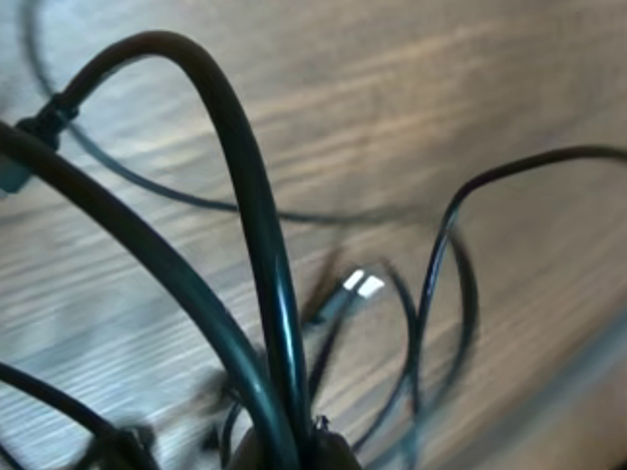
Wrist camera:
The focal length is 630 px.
depth of the surface at 138,387 ... 0.299 metres
depth reading for the surface at 600,92 ... 0.408 metres
depth at the surface at 488,463 ... 0.430 metres
range to the surface at 449,164 ... 0.361 metres
depth to the surface at 61,45 ... 0.253 metres
